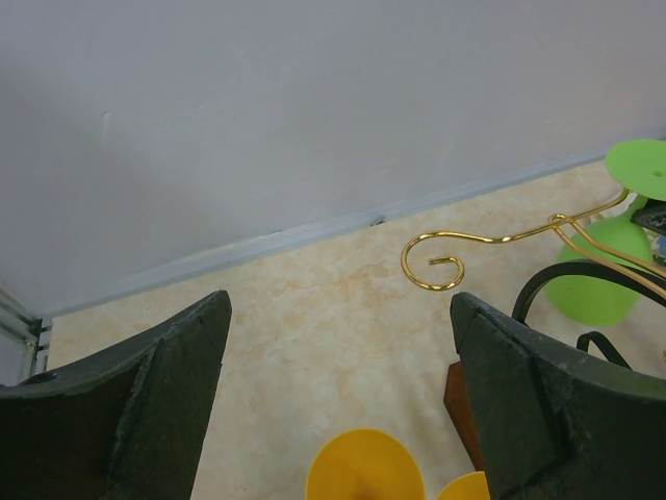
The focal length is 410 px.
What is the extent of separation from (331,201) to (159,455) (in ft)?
1.76

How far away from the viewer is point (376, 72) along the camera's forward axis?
0.48 meters

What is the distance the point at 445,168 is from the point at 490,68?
158 mm

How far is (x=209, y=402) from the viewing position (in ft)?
0.42

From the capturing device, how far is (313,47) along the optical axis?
43.2 centimetres

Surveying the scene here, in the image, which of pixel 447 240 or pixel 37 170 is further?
pixel 447 240

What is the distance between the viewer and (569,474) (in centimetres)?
7.3

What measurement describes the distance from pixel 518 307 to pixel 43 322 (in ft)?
2.09

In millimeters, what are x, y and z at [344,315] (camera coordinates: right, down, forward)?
(9, 86, 543)

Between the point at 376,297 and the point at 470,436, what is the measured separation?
0.20 meters

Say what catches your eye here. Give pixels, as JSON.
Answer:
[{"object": "yellow glass", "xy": [364, 470]}]

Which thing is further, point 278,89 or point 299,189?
point 299,189

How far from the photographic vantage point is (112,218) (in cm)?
52.0

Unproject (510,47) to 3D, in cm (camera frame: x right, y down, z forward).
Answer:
(21.4, -25.3, 50.1)

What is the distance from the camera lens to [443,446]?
438 millimetres

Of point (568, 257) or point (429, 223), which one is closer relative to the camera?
point (568, 257)

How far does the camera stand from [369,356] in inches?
19.92

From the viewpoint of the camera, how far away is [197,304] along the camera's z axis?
130mm
